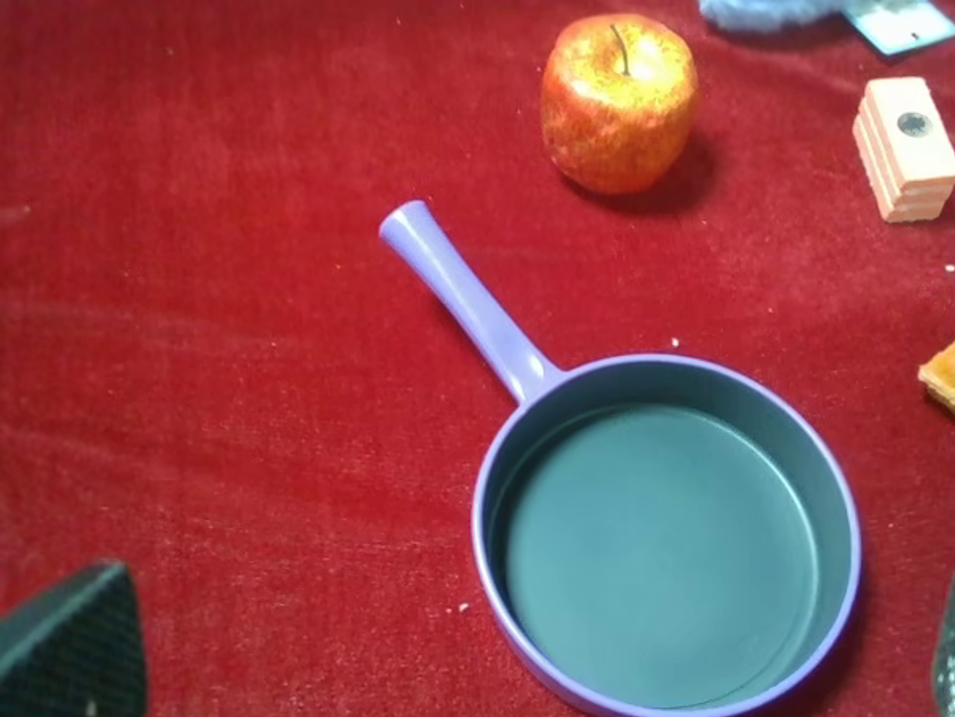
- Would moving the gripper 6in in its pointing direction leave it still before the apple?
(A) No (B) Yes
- (B) Yes
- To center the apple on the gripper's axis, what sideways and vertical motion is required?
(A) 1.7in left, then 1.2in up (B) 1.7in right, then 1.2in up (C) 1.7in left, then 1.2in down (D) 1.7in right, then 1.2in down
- (B) 1.7in right, then 1.2in up
